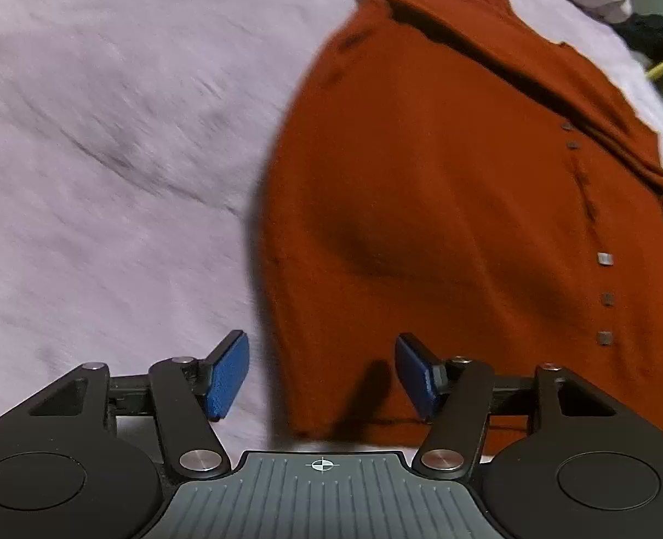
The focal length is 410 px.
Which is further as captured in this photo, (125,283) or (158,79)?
(158,79)

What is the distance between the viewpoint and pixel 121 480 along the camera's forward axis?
0.05 meters

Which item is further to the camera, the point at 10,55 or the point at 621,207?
the point at 621,207

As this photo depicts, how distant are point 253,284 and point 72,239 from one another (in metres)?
0.08

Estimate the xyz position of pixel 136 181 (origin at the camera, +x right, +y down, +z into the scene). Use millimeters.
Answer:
(-88, -39, 167)

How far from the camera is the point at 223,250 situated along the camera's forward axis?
0.17 m

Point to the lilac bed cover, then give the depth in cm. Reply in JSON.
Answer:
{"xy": [73, 98], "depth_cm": 16.0}

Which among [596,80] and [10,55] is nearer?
[10,55]

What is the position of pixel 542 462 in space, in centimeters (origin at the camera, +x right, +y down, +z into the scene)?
(3.6, 3.4, 5.9)

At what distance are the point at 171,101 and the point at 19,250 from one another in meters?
0.10

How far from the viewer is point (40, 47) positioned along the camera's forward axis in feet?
0.53

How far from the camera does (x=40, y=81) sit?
0.506 feet

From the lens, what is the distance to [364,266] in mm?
178

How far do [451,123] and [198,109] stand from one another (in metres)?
0.14

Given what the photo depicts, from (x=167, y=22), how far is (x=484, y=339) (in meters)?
0.25

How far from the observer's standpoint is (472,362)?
0.11 m

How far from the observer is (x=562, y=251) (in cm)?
22.9

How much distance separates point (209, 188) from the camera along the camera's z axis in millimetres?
179
